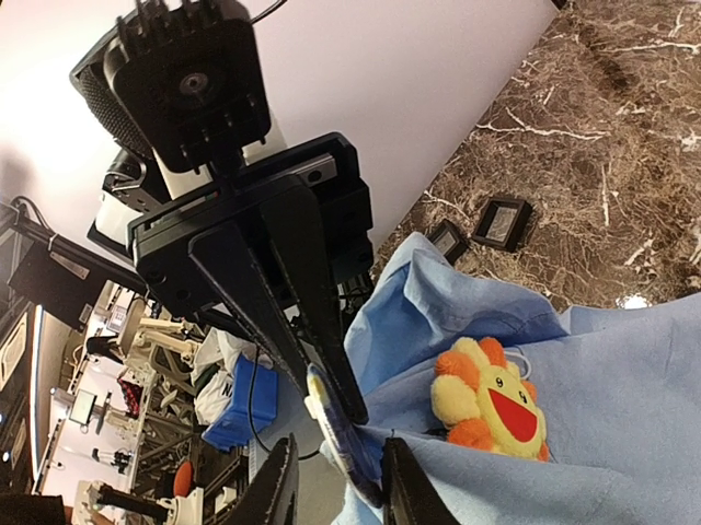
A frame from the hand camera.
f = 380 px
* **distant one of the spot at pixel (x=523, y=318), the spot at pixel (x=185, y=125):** the spot at pixel (x=523, y=318)
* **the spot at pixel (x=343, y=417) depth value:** 4 inches
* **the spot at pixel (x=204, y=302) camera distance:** 6 inches
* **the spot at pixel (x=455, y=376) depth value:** 5 inches
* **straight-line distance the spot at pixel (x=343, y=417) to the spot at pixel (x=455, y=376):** 2 inches
